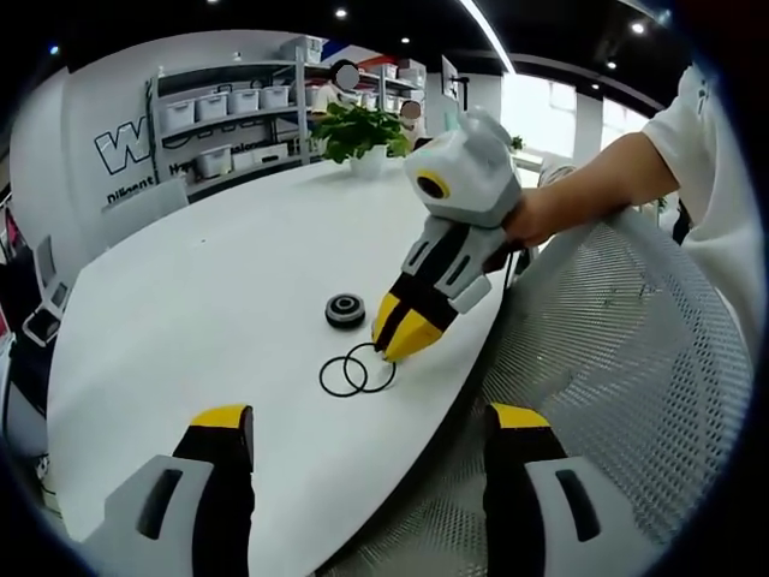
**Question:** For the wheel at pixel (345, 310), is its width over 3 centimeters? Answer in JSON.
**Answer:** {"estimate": true}

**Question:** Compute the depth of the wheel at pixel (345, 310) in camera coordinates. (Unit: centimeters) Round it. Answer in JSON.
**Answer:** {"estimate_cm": 27}

